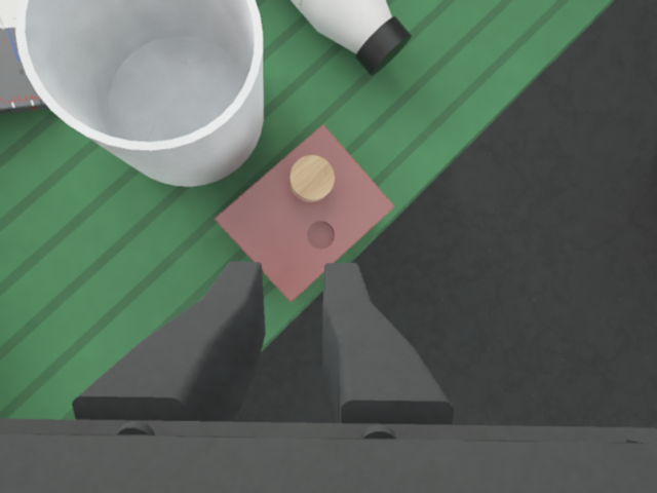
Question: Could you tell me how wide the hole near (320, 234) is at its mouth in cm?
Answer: 1.4 centimeters.

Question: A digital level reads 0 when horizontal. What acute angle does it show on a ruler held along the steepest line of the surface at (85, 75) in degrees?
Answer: 90 degrees.

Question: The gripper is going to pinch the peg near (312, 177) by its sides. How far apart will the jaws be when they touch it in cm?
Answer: 2.1 centimeters.

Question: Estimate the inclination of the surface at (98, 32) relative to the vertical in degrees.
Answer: 0 degrees.

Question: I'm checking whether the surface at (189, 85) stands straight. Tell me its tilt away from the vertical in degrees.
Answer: 90 degrees.

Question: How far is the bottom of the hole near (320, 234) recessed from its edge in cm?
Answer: 0.4 centimeters.

